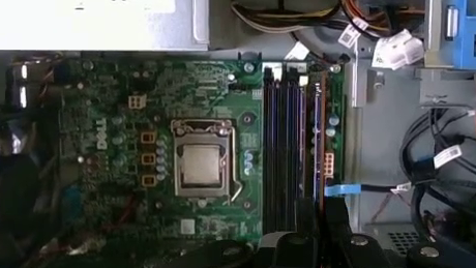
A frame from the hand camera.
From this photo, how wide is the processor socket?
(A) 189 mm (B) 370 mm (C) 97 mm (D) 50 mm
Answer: D
